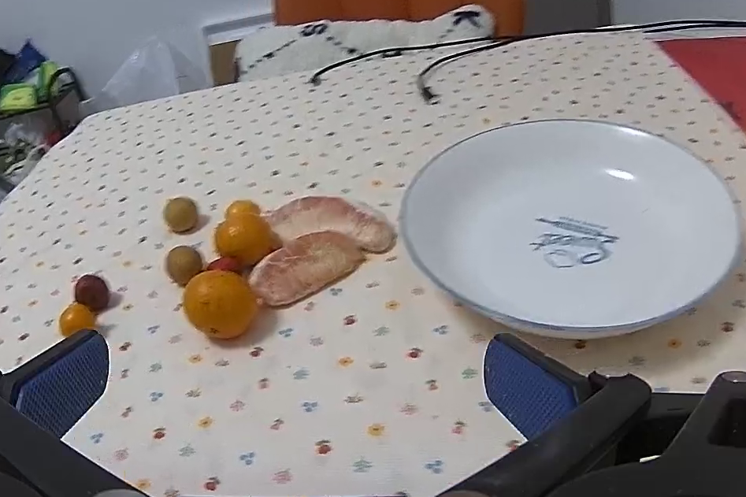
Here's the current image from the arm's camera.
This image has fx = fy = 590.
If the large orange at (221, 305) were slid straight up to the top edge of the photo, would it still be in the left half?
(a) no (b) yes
b
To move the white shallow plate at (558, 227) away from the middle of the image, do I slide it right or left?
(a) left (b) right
b
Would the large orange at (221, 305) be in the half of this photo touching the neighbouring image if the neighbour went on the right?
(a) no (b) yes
a
